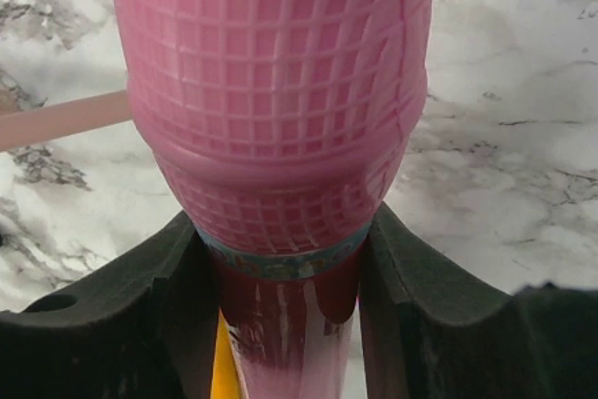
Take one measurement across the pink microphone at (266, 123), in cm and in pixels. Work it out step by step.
Physical size ≈ 4.2 cm
Edges: (136, 123), (415, 123)
Size in pixels = 415 - 136 = 279 px
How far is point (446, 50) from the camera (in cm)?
19.4
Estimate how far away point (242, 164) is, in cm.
7.4
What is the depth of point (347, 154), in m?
0.08
